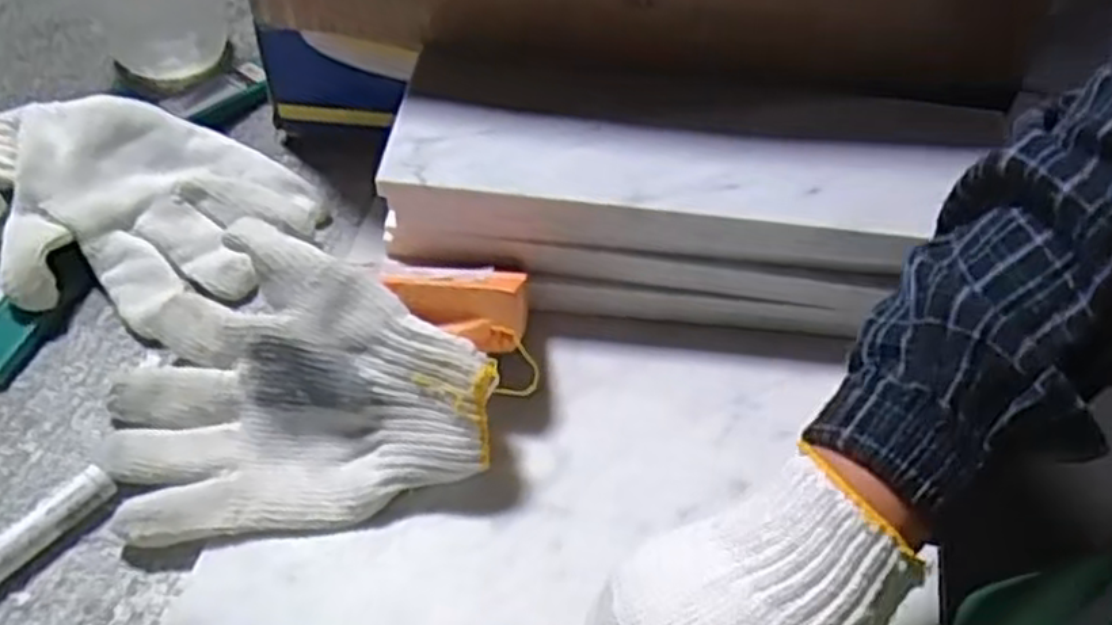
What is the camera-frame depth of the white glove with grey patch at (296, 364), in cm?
41.2
